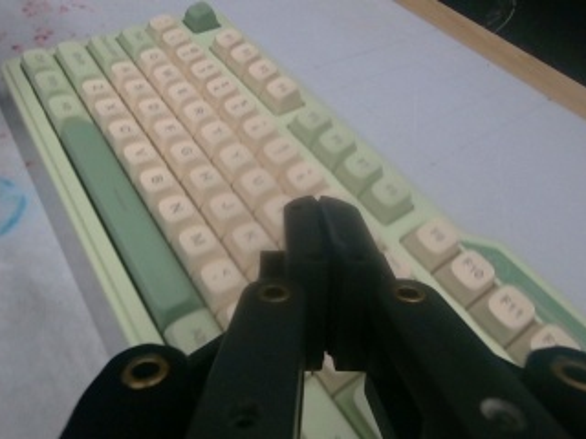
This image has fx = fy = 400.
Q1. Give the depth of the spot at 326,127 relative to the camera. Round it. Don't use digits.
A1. Twenty centimetres.

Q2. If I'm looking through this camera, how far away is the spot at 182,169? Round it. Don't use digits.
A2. Eighteen centimetres.

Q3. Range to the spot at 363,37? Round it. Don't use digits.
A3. Thirty-four centimetres.

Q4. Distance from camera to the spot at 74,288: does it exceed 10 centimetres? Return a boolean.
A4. True

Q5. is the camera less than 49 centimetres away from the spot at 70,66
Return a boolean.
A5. True

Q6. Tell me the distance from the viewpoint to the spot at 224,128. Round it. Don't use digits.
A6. Twenty centimetres.

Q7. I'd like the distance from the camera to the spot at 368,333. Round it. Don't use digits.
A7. Eight centimetres.

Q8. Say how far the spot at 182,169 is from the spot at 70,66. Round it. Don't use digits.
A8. Ten centimetres.

